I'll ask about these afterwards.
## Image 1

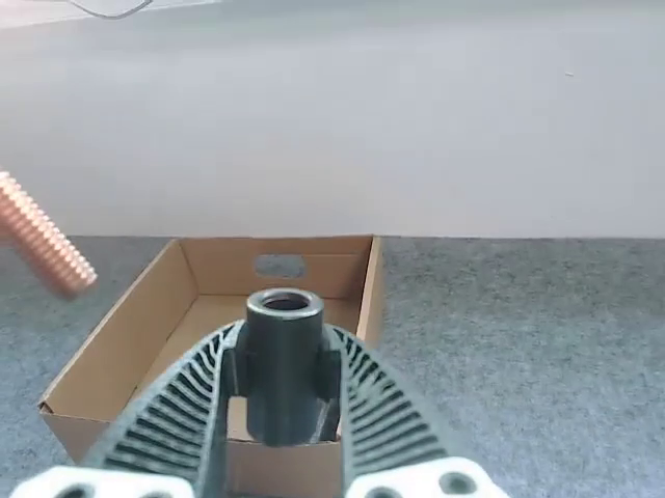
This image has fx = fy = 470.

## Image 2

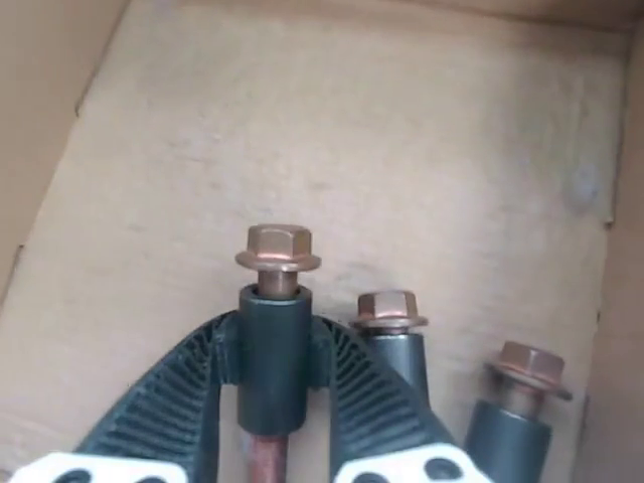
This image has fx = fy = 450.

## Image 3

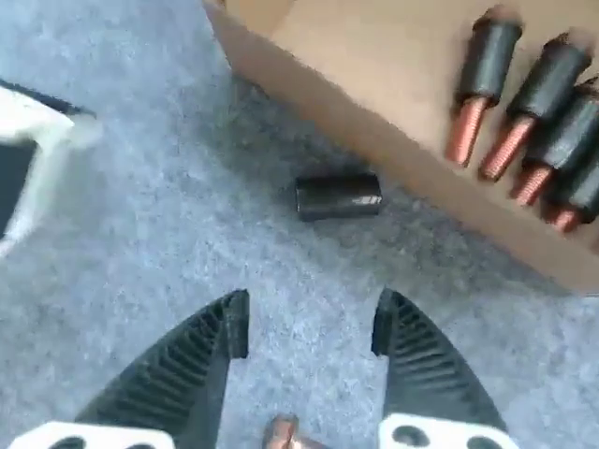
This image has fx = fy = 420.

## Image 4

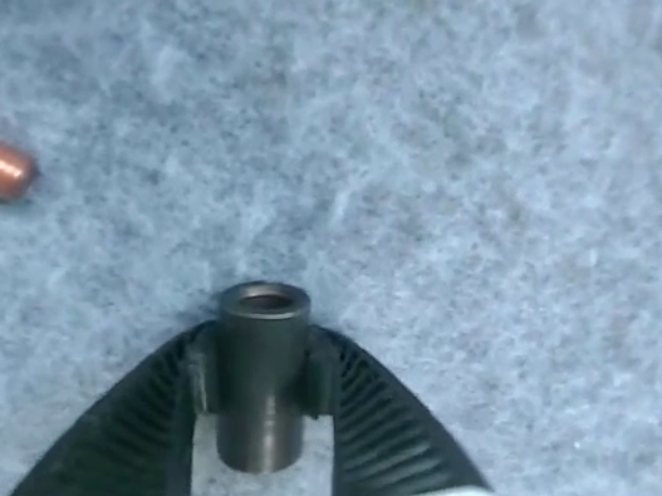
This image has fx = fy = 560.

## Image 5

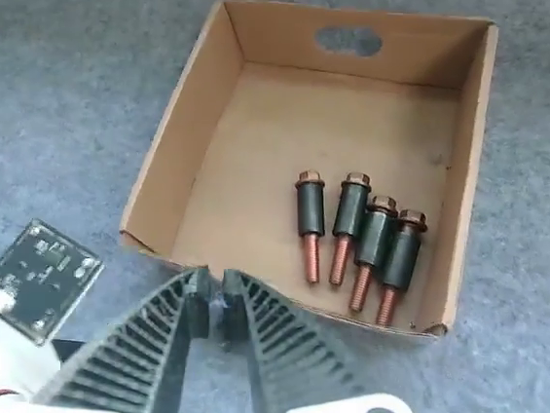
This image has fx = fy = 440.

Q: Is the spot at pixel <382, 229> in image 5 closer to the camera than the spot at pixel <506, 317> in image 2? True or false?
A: false
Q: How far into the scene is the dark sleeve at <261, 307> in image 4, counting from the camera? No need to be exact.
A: 12 cm
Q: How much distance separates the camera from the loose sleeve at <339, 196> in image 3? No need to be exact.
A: 18 cm
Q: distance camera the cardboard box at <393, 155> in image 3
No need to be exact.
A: 16 cm
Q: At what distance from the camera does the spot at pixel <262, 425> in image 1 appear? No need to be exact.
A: 12 cm
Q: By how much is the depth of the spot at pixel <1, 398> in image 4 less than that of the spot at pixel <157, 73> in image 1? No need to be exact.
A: 32 cm
